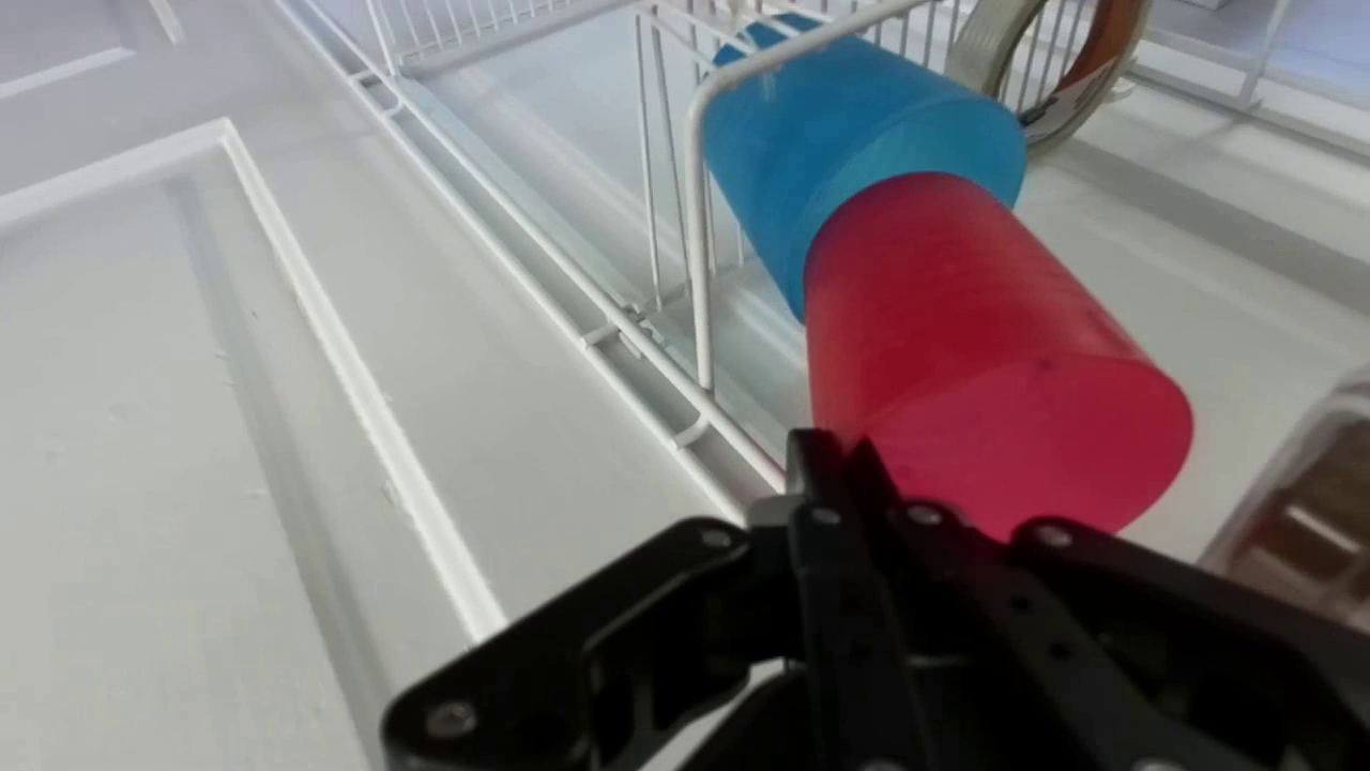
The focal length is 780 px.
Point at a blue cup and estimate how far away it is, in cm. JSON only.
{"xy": [858, 119], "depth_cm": 20.1}
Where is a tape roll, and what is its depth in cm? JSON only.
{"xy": [991, 35], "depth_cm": 29.9}
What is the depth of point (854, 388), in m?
0.162
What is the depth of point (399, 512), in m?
0.280
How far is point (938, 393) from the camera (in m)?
0.147
